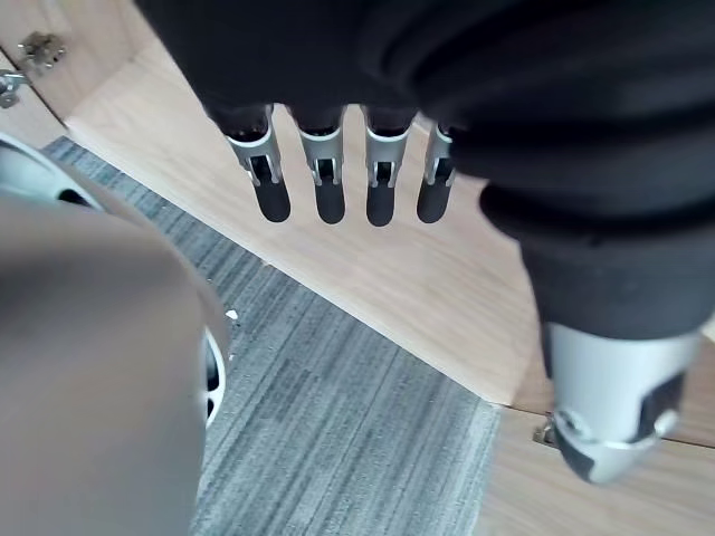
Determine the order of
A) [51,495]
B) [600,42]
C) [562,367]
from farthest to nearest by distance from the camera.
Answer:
[51,495]
[562,367]
[600,42]

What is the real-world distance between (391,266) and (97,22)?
1.697 feet

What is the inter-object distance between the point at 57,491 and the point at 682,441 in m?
0.484

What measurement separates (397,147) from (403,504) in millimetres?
606

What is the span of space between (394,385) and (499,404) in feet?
0.625

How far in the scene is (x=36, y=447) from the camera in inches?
3.28

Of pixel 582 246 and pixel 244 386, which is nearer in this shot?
pixel 582 246

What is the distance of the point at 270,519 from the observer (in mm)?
507

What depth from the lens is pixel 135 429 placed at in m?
0.106

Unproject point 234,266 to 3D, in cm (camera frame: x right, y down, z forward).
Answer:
(-22.5, -1.9, 57.2)

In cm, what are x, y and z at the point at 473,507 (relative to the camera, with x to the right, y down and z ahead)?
(18.5, 40.3, 59.6)

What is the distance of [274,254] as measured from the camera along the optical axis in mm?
552

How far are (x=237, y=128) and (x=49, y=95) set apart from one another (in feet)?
1.743

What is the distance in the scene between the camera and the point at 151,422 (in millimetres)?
111

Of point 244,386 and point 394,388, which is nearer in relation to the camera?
point 244,386

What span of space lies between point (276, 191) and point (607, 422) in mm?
140

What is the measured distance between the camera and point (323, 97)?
2.54 inches

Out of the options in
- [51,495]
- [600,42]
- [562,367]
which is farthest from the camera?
[51,495]

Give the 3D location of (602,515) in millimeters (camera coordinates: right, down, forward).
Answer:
(263, 266, 378)

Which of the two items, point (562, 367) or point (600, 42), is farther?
point (562, 367)

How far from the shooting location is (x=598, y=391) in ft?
0.187

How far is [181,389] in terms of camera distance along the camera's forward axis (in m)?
0.124

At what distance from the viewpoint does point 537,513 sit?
450 mm
